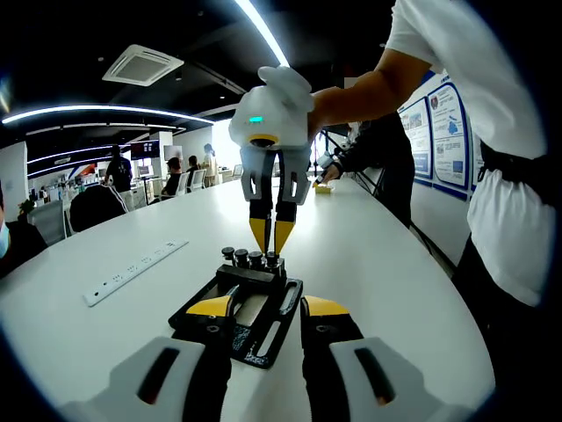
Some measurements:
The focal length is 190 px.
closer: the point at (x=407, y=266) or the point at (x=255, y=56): The point at (x=407, y=266).
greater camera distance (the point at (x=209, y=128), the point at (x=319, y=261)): The point at (x=209, y=128).
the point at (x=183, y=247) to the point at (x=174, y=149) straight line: 375.5 centimetres.
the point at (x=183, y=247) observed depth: 39.5 centimetres.
